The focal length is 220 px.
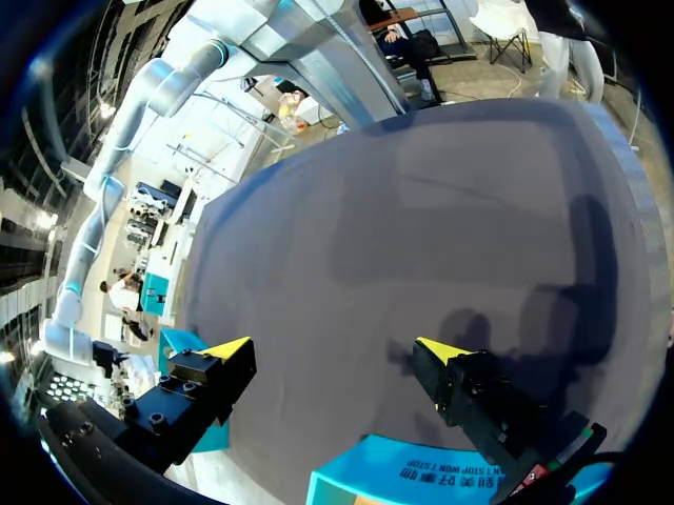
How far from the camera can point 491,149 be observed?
0.29 meters

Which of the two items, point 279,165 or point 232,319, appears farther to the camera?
point 279,165

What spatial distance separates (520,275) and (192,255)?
3.905 ft

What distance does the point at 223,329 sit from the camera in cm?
56.8

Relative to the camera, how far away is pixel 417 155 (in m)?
0.38

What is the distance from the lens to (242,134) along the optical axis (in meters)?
3.06

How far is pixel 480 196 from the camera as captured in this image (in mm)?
287

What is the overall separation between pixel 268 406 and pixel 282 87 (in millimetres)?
2869

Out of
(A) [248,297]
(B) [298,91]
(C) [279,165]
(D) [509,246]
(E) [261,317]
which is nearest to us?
(D) [509,246]

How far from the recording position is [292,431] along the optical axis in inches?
13.28

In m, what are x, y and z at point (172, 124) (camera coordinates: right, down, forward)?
(-2.661, -2.172, 2.407)

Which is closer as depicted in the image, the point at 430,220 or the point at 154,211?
the point at 430,220

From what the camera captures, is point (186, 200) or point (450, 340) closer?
point (450, 340)

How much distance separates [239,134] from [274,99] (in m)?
1.07

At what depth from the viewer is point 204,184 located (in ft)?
11.26

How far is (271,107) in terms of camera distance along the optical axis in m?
2.45

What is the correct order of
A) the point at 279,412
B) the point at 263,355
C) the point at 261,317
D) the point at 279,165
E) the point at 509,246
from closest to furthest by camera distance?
1. the point at 509,246
2. the point at 279,412
3. the point at 263,355
4. the point at 261,317
5. the point at 279,165

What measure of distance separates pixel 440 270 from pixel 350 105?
728 millimetres

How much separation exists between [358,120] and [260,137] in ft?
9.34

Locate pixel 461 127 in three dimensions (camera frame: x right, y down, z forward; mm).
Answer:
(252, -258, 335)

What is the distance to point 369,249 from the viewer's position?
14.88 inches

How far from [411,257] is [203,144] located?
172.22 inches

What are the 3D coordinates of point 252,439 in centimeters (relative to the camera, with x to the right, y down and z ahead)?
(-20.5, 45.0, 38.4)
